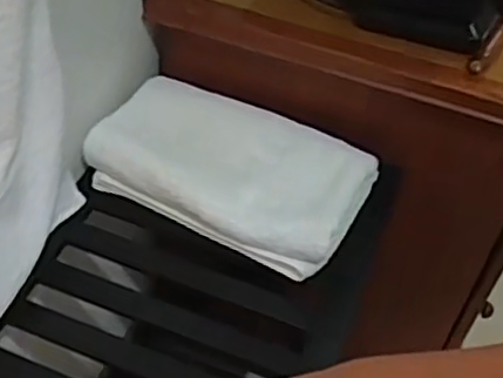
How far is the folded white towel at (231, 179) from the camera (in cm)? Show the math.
Opposite edges: (100, 120), (347, 234)
Physical size ≈ 36.0 cm
Size in pixels = √((347 - 100)² + (234 - 120)²) = 272 px
Focal length ≈ 730 px
Distance = focal length · physical size / size in pixels = 730 · 36.0 / 272 = 96.6 cm
